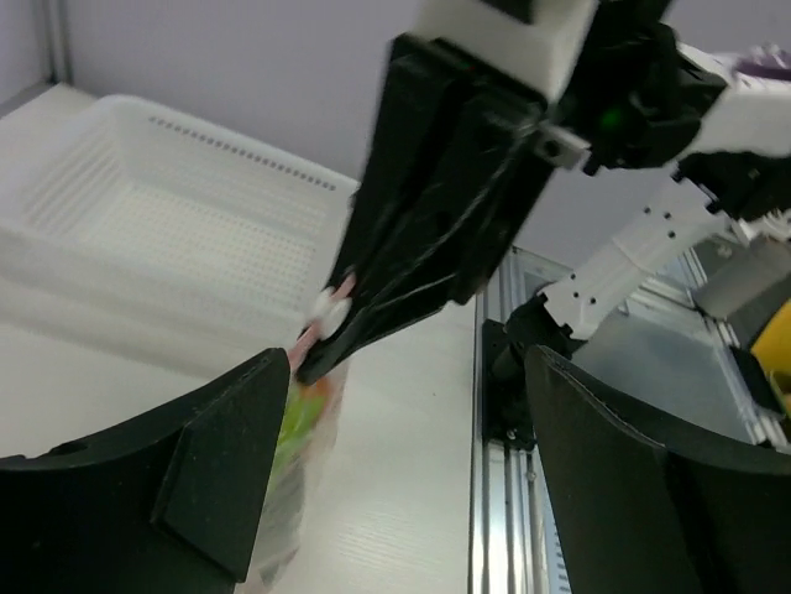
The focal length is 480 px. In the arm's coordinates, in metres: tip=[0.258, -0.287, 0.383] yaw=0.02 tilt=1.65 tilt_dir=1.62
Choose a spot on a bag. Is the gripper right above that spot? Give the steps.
Bag: pixel (293, 452)
Spot straight below the gripper: below the image
Error right in the image ~ -0.021 m
Error up in the image ~ 0.008 m
Image right, in the arm's axes = (cos(yaw), sin(yaw)) = (cos(0.02), sin(0.02)) = (1.000, 0.020)
Image up, in the arm's axes = (-sin(yaw), cos(yaw)) = (-0.020, 1.000)
Move = error right * image right + error up * image up = -0.021 * (1.000, 0.020) + 0.008 * (-0.020, 1.000) = (-0.021, 0.008) m
Target = tip + move = (0.258, -0.287) + (-0.021, 0.008) = (0.237, -0.279) m
Length of the move = sqrt((-0.021)**2 + 0.008**2) = 0.022 m
Lined up (within 0.02 m)? 0.022 >= 0.02, so no
